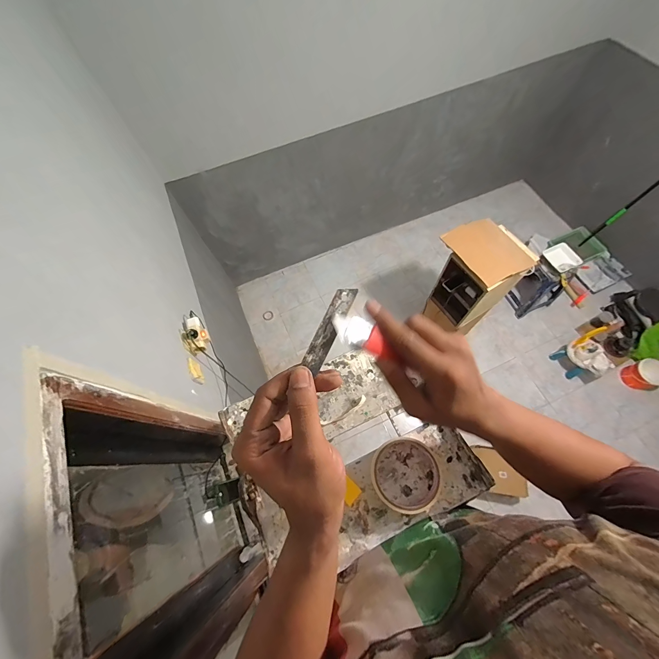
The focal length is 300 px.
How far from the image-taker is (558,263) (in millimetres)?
2122

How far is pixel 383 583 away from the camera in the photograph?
12.29 inches

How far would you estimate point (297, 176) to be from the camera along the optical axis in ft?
6.669

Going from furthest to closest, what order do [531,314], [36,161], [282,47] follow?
[531,314], [282,47], [36,161]

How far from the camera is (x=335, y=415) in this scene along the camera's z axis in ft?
1.421

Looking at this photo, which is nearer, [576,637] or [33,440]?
[576,637]

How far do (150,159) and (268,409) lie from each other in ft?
5.779

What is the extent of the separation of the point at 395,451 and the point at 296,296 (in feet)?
7.754

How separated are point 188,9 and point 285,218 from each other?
1.212 m

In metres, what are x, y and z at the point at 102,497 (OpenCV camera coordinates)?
(-0.722, 0.536, 0.956)

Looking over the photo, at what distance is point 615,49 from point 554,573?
111.44 inches

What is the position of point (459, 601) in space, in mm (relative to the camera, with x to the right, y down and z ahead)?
(103, 216, 238)

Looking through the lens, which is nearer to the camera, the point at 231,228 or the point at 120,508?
the point at 120,508

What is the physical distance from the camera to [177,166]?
1.557 metres

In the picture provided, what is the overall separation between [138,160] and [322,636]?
66.39 inches

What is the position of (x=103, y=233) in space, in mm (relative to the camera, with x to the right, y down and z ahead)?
(-584, -247, 776)

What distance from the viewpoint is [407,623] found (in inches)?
9.67

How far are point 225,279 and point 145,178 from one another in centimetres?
115.9

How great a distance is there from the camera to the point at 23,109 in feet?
2.174

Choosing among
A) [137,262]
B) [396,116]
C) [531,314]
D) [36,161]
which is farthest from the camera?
[531,314]

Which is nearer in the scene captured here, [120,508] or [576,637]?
[576,637]

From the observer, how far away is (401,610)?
0.867 feet

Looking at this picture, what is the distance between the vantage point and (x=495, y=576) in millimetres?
238
